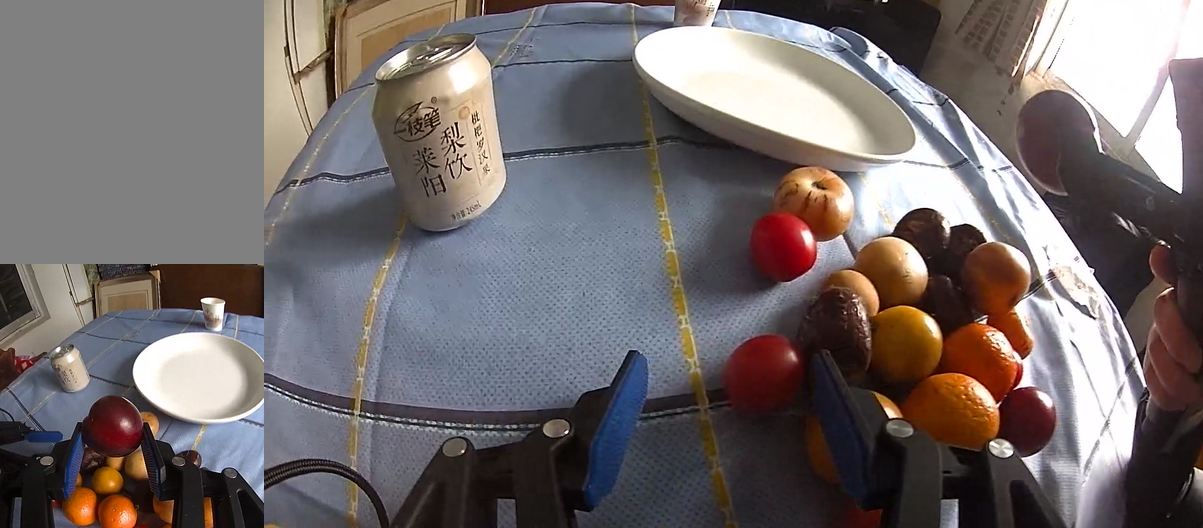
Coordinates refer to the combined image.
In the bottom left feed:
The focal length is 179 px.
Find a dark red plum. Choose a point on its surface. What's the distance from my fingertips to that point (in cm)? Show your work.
Where the fingertips would meet: at (115, 431), depth ~ 12.9 cm
Dark red plum: at (112, 430), depth ~ 9.9 cm
Forward = object depth - fingertip depth = 9.9 - 12.9 = -3.0 cm
Right of the fingertips ~ -0.2 cm
Down from the fingertips ~ -0.9 cm
Distance = sqrt(forward**2 + right**2 + down**2) = sqrt((-3.0)**2 + (-0.2)**2 + (-0.9)**2) = 3.1 cm
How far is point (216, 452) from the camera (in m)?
0.20
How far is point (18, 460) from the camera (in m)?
0.17
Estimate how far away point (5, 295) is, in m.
1.11
